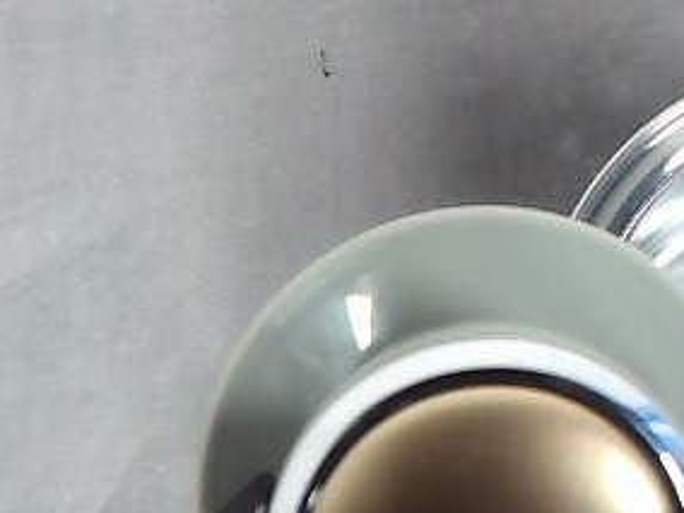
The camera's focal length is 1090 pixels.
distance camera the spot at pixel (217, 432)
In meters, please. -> 0.13
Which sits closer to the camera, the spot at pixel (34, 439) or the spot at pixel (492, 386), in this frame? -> spot at pixel (492, 386)
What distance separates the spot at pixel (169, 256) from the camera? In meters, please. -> 0.55
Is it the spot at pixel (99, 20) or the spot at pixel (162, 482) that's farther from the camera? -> spot at pixel (99, 20)
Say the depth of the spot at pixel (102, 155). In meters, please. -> 0.58
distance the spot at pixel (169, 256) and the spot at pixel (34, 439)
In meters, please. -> 0.10
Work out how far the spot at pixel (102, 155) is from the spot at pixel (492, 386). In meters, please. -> 0.50
